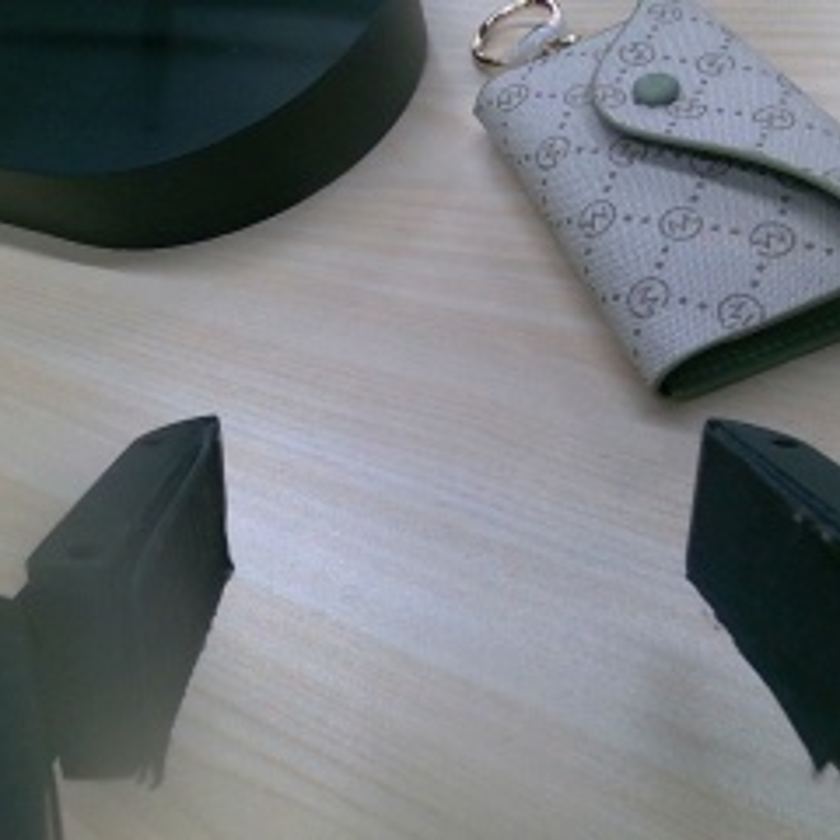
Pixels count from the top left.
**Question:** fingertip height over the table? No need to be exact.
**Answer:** ~4 centimetres

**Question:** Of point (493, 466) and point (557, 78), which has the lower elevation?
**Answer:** point (493, 466)

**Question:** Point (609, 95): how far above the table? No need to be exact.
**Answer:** ~3 centimetres

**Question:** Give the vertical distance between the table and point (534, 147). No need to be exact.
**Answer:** ~2 centimetres

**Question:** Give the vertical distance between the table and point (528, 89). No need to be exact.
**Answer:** ~2 centimetres

